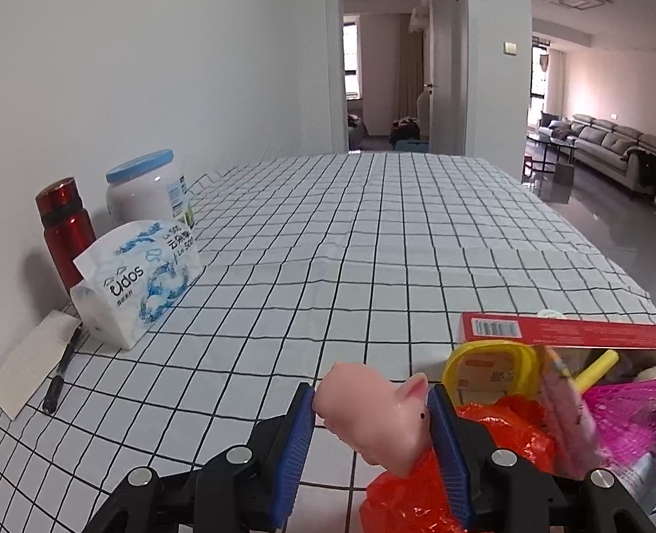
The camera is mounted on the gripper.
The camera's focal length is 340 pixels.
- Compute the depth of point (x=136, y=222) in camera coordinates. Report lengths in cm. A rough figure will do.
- 37 cm
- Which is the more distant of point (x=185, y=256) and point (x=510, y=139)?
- point (x=510, y=139)
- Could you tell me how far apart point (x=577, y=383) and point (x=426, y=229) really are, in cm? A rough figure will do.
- 35 cm
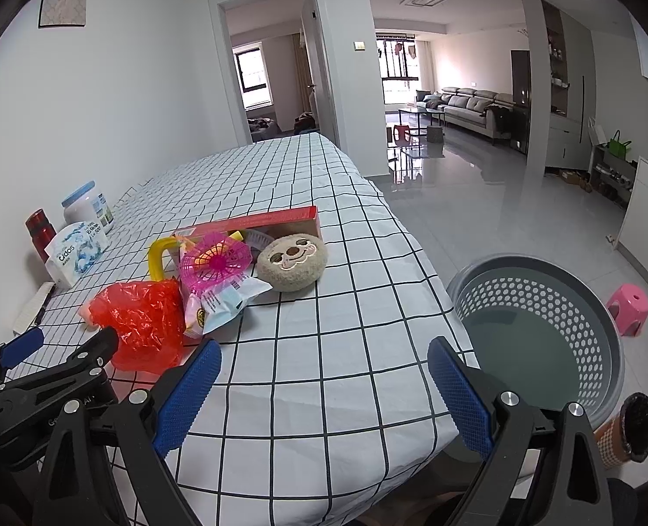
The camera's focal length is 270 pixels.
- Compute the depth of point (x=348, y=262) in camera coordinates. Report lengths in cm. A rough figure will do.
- 31 cm
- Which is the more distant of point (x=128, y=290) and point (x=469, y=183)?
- point (x=469, y=183)
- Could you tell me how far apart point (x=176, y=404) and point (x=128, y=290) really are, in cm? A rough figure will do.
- 18 cm
